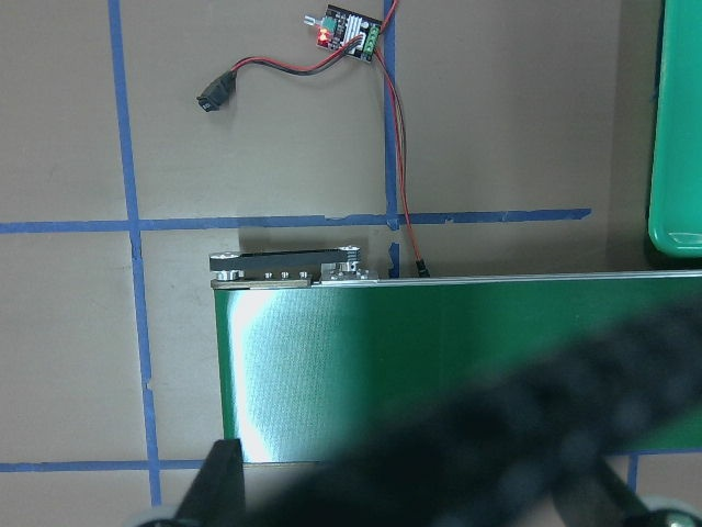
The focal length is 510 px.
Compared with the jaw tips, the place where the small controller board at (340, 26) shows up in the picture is higher.
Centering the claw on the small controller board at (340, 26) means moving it 2.6 centimeters left and 23.1 centimeters up.
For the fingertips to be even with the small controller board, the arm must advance 31.0 centimeters.
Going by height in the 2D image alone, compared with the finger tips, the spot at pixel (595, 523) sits lower.
